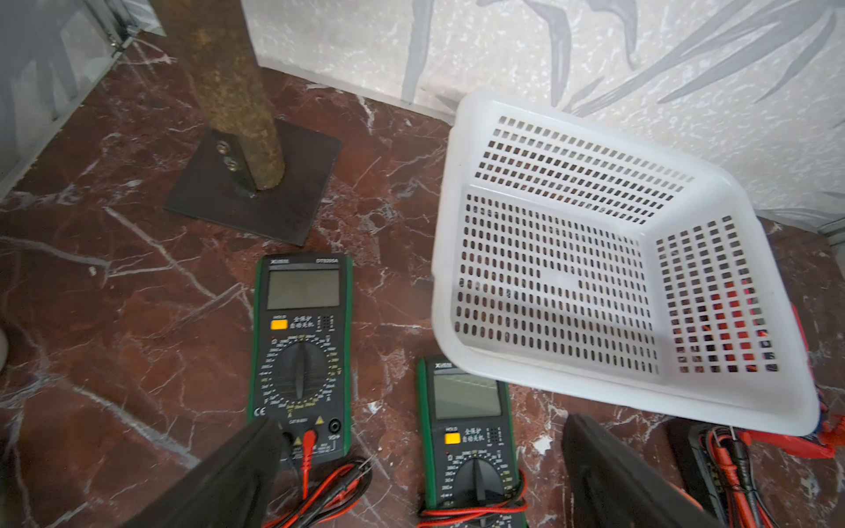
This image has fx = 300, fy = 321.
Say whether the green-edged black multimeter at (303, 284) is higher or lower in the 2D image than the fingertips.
higher
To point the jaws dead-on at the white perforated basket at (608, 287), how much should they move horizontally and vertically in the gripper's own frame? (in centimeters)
right 23.8, down 10.7
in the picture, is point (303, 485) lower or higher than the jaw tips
lower
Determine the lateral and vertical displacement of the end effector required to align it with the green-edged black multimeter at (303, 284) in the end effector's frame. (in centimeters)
left 10.9, down 5.5
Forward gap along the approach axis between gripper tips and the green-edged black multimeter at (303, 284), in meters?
0.177
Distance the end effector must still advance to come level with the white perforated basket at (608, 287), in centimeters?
25.7
